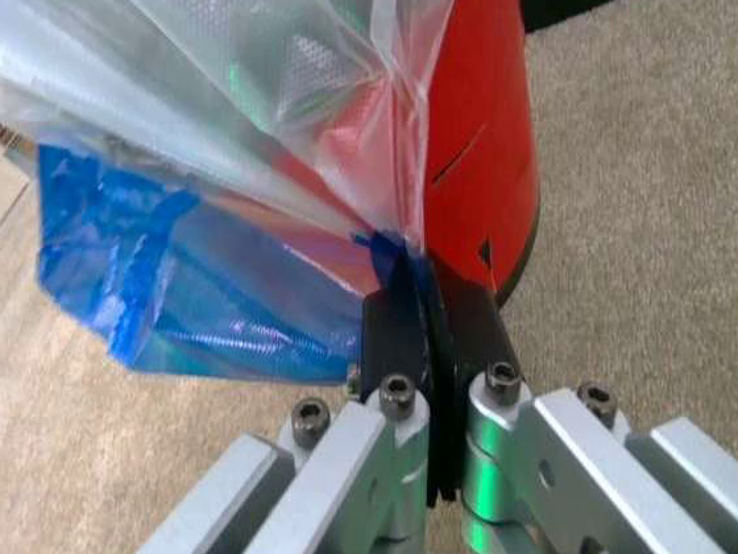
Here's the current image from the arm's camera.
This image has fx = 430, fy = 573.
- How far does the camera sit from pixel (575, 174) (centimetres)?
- 37.0 cm.
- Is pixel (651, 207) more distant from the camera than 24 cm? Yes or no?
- Yes.
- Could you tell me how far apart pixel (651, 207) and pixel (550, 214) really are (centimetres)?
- 7.5 cm.
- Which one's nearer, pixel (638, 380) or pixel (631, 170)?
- Pixel (638, 380).
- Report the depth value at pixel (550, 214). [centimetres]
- 36.7 cm.
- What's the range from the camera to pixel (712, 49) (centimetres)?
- 34.8 cm.
